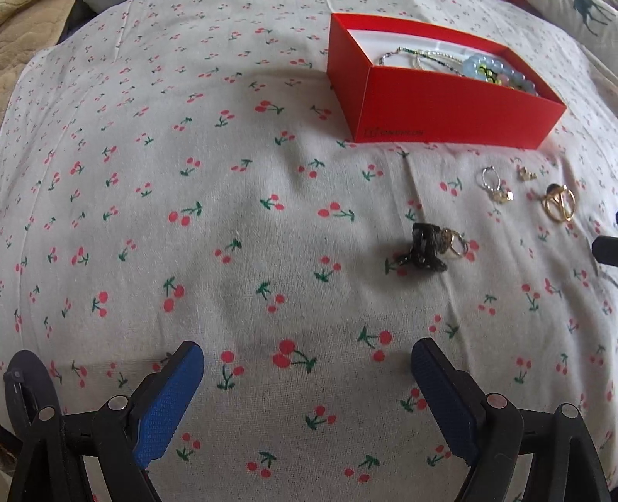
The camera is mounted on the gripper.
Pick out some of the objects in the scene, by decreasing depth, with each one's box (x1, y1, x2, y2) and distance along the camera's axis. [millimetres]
- blue bead bracelet: [462, 54, 538, 96]; 151 mm
- gold ring: [439, 228, 469, 258]; 142 mm
- red box: [327, 14, 566, 149]; 141 mm

